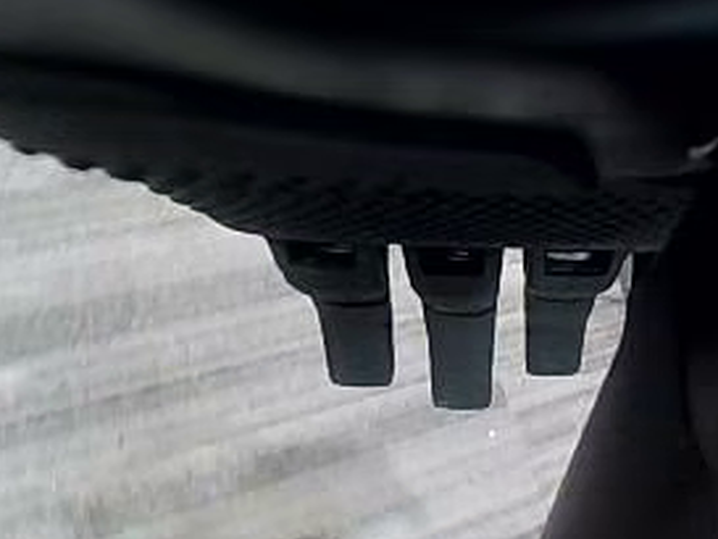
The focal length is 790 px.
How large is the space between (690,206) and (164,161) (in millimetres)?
45

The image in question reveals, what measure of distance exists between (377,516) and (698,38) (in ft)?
1.885

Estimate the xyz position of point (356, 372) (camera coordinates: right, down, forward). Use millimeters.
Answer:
(-1, 21, 162)

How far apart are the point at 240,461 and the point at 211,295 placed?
122 mm

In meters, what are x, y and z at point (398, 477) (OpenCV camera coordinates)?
(0.028, 0.158, 0.601)

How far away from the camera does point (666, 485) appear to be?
0.057m

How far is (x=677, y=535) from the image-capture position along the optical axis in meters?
0.056

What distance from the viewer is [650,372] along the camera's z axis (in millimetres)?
61

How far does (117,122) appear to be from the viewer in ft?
0.234

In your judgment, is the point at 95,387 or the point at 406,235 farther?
the point at 95,387

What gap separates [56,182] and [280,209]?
22.65 inches

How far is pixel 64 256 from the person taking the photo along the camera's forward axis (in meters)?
0.616

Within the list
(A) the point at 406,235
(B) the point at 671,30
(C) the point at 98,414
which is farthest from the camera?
(C) the point at 98,414

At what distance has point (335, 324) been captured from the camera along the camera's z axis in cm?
15.1

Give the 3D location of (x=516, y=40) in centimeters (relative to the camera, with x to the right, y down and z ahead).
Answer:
(1.1, -1.5, 5.6)

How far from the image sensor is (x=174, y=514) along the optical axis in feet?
1.888

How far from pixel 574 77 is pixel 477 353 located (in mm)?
115

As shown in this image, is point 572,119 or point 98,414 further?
point 98,414

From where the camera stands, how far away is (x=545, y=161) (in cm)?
6.5

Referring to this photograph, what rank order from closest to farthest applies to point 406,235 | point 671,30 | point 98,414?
point 671,30, point 406,235, point 98,414

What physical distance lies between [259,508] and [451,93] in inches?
21.99

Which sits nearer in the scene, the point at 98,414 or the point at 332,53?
the point at 332,53

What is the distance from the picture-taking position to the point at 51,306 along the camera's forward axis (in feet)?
1.989
